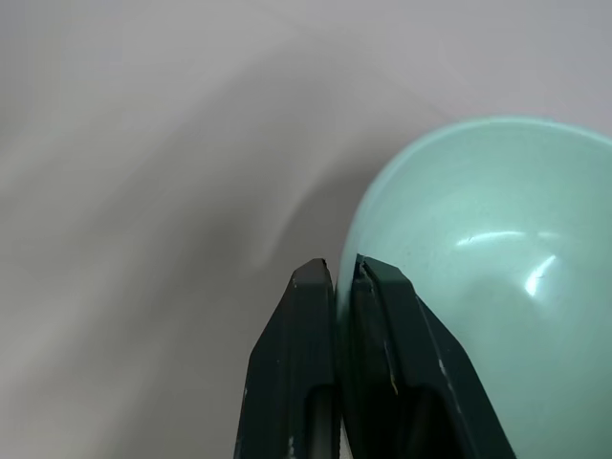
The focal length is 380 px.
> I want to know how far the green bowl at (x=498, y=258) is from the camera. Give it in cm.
13.6cm
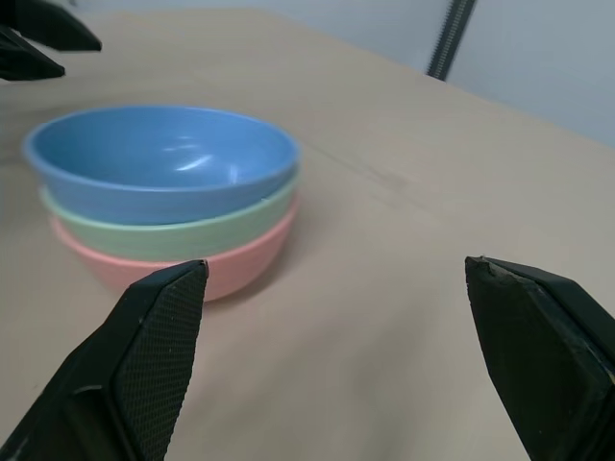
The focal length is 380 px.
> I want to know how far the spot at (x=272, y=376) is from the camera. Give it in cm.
20.3cm
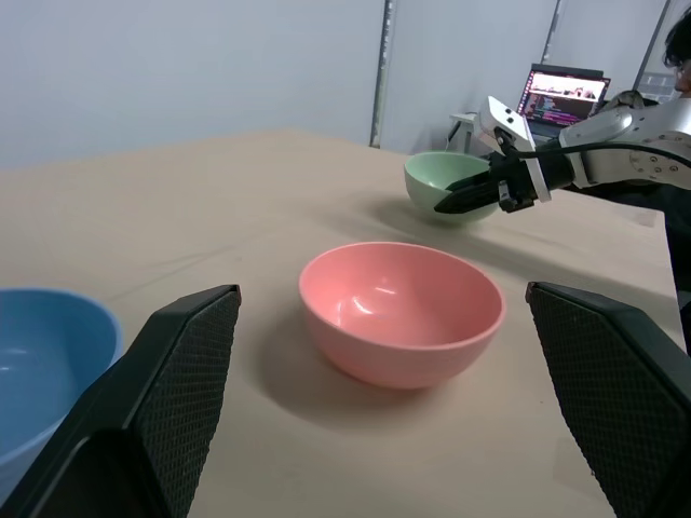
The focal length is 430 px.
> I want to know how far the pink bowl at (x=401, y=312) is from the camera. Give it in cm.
32.7cm
